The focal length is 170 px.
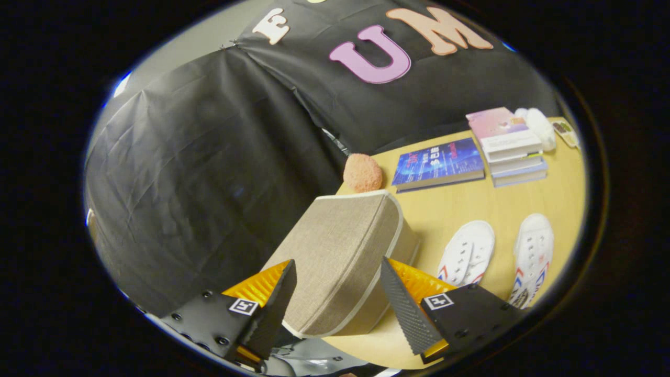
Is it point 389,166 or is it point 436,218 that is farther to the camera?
point 389,166

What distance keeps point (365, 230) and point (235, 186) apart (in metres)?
0.606

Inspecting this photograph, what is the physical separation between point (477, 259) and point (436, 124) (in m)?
0.633

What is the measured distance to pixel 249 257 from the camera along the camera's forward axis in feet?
1.940

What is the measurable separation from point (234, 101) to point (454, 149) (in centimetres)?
94.2

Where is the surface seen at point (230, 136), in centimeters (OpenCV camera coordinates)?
(-47.6, -29.4, 59.5)

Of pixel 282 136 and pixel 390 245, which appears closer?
pixel 390 245

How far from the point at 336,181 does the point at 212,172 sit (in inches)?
23.18

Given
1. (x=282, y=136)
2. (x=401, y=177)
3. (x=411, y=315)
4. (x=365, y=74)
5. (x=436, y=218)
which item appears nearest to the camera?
(x=411, y=315)

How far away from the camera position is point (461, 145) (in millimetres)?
383

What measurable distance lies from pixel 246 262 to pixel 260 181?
1.284 ft

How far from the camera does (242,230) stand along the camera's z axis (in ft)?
1.947

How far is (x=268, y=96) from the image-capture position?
2.258 feet

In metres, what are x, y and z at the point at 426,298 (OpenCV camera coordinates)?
(0.047, 0.063, 0.067)

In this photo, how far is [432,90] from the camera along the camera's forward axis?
0.455 metres

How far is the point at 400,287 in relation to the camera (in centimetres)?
8.9

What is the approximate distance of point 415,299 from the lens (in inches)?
2.92

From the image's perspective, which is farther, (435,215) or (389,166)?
(389,166)

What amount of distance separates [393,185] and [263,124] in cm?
64.6

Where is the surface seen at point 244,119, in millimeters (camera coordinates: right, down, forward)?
(-436, -397, 625)

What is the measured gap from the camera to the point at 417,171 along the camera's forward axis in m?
0.439

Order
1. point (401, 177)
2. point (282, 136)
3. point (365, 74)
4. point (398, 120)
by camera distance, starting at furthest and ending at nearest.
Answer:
point (282, 136)
point (398, 120)
point (365, 74)
point (401, 177)

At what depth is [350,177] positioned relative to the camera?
1.814 feet
